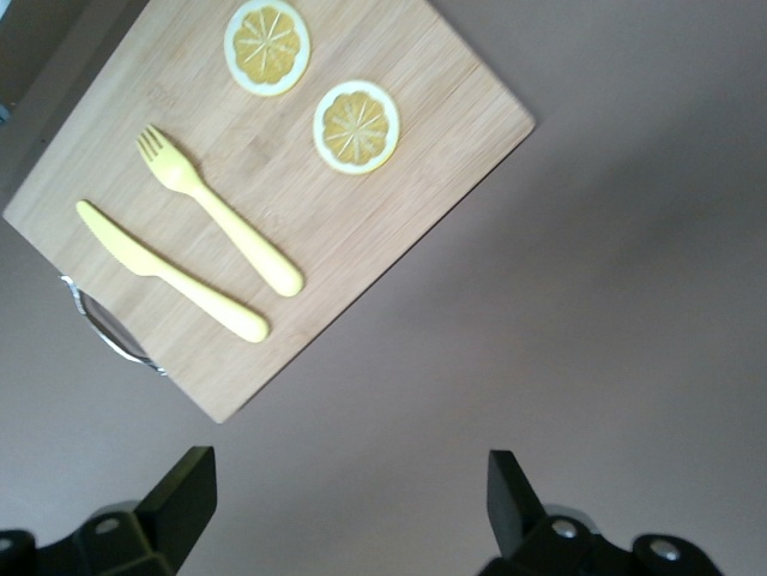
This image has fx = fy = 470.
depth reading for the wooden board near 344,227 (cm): 32.6
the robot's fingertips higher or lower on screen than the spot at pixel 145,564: higher
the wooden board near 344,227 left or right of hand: left
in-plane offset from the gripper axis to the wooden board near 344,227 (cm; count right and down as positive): (-1.7, -8.4)
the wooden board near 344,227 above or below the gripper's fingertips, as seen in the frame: above
